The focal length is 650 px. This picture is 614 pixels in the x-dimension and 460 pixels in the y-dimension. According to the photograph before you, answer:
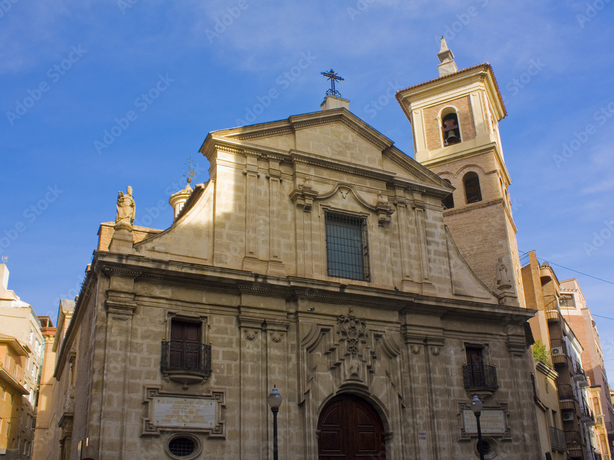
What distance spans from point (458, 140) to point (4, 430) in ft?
106

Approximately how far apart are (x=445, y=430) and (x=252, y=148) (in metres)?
10.9

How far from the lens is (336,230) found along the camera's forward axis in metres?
22.2

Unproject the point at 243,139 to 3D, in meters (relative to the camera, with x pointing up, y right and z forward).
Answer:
(2.96, -2.08, 21.42)

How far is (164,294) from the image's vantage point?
18.2 m

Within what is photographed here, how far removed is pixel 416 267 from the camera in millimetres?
22951

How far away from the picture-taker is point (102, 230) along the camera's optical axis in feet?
91.7

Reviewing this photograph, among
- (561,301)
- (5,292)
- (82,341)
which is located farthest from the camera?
(561,301)

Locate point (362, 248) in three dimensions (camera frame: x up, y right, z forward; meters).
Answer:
(-0.64, 1.92, 22.41)

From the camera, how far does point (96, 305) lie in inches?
685

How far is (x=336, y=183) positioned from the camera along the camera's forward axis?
22.6 meters

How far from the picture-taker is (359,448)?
19.6 meters

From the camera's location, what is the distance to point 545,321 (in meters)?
41.1

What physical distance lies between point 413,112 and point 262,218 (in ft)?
64.6

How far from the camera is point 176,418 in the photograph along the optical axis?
1697cm

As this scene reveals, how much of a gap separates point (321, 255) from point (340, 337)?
2762 millimetres

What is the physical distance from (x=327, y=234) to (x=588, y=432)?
3424 cm

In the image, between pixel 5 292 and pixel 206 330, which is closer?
pixel 206 330

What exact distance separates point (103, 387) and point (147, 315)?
227 cm

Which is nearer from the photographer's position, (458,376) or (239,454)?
(239,454)

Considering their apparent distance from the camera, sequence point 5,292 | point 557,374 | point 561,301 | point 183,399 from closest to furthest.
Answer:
point 183,399
point 557,374
point 5,292
point 561,301

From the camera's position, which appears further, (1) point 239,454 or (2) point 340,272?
(2) point 340,272

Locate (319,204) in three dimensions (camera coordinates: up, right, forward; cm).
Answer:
(86, 42, 2198)
